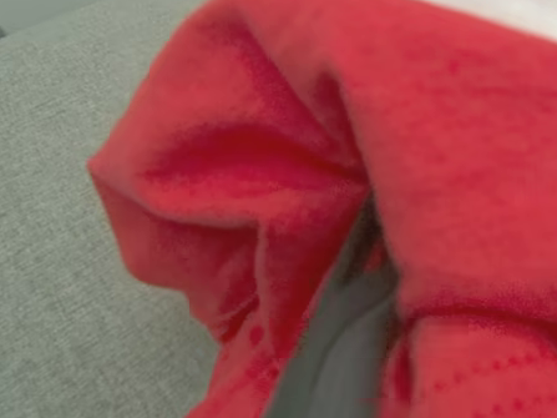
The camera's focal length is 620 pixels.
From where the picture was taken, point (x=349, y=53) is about 7.4cm away.
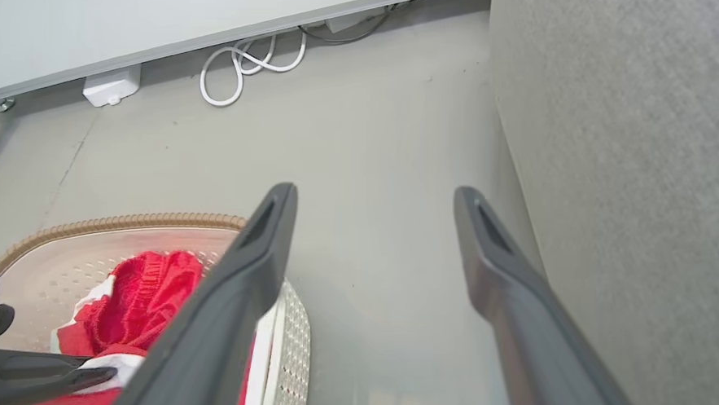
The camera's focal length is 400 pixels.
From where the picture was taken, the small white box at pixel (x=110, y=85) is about 72.6cm away.
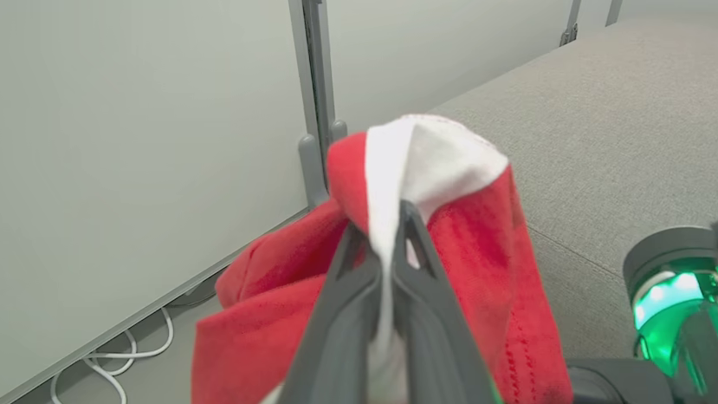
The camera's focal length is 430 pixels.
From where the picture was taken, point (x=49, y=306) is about 61.7cm away.
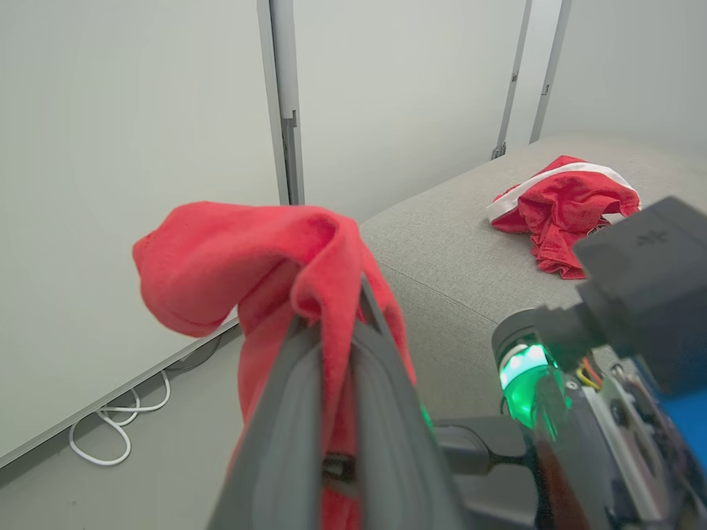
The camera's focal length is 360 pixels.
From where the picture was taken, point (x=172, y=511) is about 57.5cm away.
